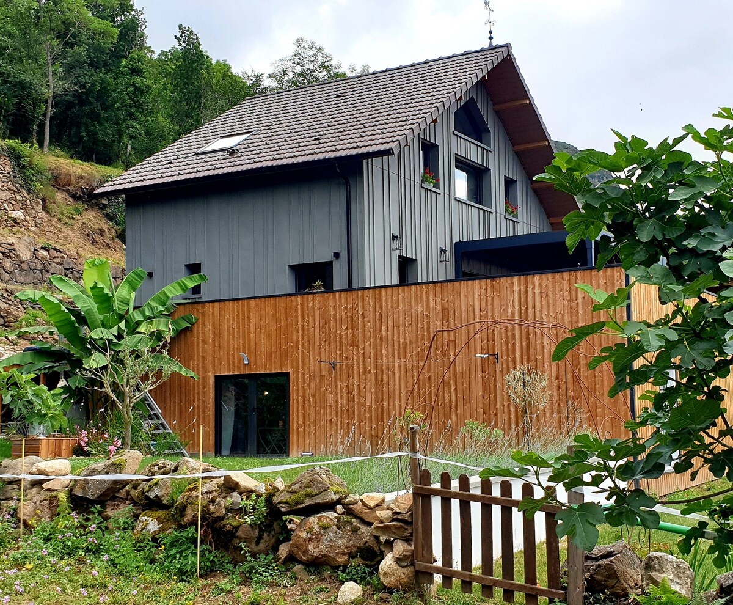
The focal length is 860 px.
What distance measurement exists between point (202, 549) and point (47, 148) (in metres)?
32.3

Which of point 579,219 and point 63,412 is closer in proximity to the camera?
point 579,219

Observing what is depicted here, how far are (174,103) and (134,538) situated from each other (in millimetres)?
39633

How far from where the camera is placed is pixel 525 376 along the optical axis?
12.9 m

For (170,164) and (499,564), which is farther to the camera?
(170,164)

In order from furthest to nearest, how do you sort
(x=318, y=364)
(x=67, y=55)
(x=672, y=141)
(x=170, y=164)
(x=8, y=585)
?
(x=67, y=55) > (x=170, y=164) > (x=318, y=364) > (x=8, y=585) > (x=672, y=141)

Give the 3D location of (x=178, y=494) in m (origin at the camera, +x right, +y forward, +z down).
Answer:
(-1.89, 8.63, 1.93)

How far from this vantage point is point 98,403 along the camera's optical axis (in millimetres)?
16391

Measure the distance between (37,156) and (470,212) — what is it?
19.7 meters

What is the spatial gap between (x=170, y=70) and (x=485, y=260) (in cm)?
3059

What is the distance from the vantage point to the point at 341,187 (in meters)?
18.1

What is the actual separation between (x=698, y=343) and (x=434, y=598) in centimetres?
475

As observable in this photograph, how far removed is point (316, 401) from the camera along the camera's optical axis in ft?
49.5

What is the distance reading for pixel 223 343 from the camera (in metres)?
16.2

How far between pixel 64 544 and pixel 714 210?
765 cm

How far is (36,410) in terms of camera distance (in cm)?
1385

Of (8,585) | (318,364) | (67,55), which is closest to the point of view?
(8,585)

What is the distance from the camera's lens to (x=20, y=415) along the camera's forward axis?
14.6 meters

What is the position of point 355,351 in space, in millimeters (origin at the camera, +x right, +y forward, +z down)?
(-195, 14805, 847)

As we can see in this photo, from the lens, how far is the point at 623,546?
257 inches

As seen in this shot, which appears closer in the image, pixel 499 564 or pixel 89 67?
pixel 499 564

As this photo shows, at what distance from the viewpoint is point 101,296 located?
15891 millimetres

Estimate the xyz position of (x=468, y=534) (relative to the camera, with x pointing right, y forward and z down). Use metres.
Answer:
(0.81, 6.78, 1.83)
